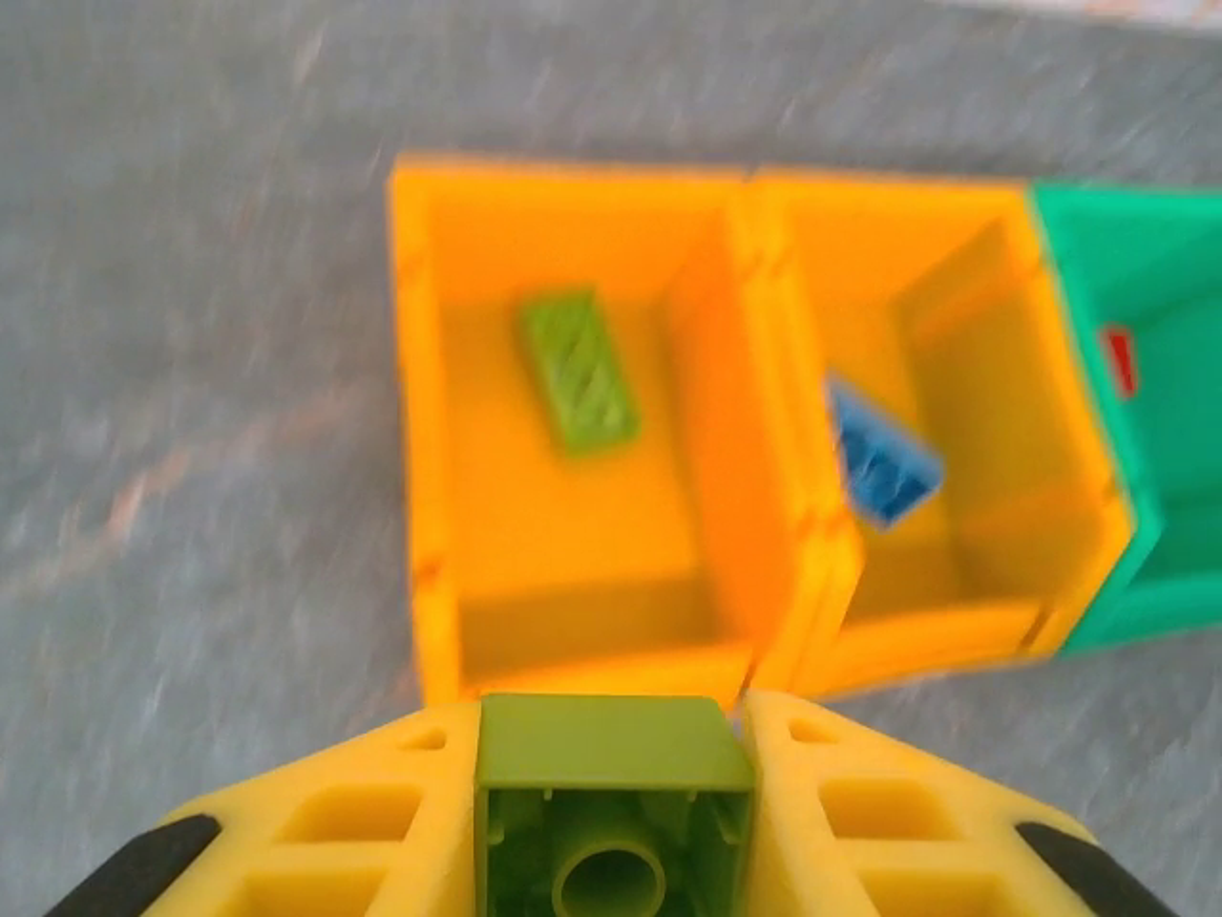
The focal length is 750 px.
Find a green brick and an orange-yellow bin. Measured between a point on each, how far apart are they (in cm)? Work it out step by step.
Green brick: at (613, 801), depth ~ 7.8 cm
Orange-yellow bin: at (642, 568), depth ~ 29.3 cm
Gap across the image ~ 1.6 cm
Depth gap = 29.3 - 7.8 = 21.5 cm
Total distance = sqrt(gap across the image**2 + depth gap**2) = sqrt(1.6**2 + 21.5**2) = 21.6 cm
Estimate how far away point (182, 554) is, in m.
0.26
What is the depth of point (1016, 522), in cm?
29.7
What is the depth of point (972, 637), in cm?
27.8
